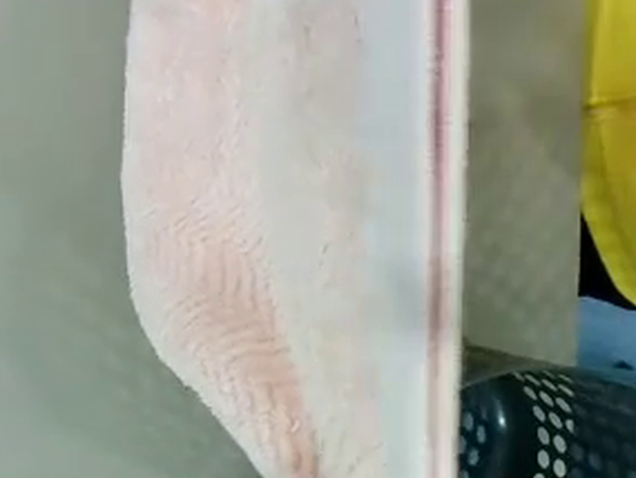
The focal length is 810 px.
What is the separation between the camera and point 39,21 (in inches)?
20.44

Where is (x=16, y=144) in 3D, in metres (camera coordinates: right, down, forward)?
(-0.206, -0.067, 0.525)

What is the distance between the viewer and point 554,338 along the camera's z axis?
0.64 m

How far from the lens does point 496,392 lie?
626 millimetres

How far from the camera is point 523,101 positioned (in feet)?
2.00

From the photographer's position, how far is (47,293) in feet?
1.77

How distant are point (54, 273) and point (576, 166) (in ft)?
1.34

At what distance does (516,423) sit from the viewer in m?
0.62

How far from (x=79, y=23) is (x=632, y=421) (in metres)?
0.45

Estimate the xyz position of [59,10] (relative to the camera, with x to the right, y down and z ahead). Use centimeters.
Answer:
(-17.8, -15.8, 52.2)

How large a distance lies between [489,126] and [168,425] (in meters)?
0.33

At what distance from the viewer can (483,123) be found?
60.5cm

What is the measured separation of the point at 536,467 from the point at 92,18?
18.59 inches

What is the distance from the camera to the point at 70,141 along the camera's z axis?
1.751 feet

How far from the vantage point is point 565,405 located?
547 mm

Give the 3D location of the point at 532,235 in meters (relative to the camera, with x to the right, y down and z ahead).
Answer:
(0.168, -0.004, 0.623)
